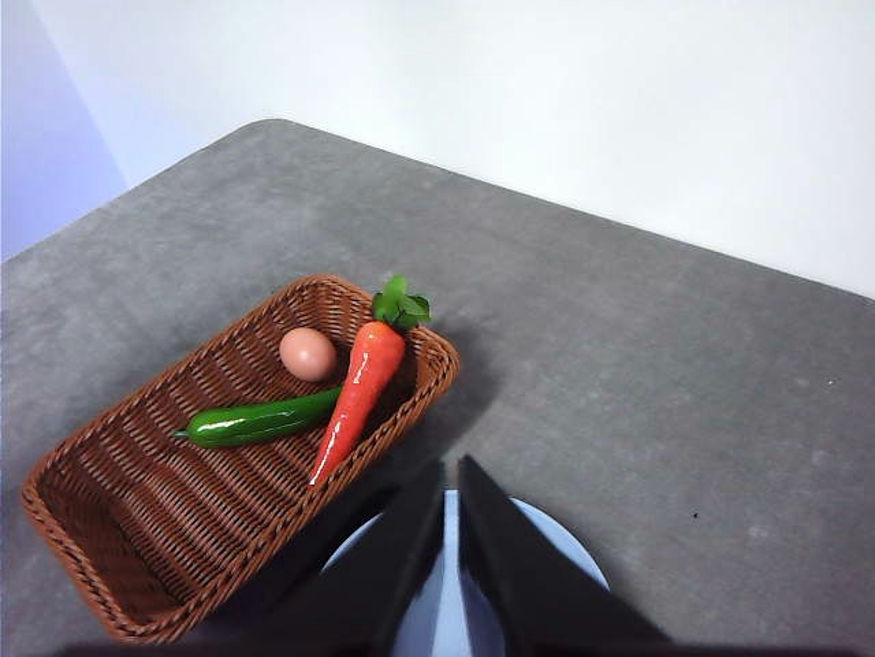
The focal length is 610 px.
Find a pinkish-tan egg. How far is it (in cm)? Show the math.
Location: (306, 355)
Edge pixels: (279, 355), (337, 355)
Size in the image = 337 - 279 = 58 px
True size ≈ 5.0 cm
Depth = focal length · true size / size in the image = 610 · 5.0 / 58 = 52.6 cm
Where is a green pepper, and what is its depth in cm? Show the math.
Location: (261, 420)
Edge pixels: (257, 404), (263, 442)
Size in the image = √((263 - 257)² + (442 - 404)²) = 38 px
True size ≈ 3.0 cm
Depth = focal length · true size / size in the image = 610 · 3.0 / 38 = 48.2 cm
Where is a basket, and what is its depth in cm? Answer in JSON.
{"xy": [122, 527], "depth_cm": 46.4}
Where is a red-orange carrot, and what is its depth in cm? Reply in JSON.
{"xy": [358, 392], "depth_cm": 47.1}
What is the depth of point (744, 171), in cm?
58.1
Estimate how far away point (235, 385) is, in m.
0.54
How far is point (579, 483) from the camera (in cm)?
46.6
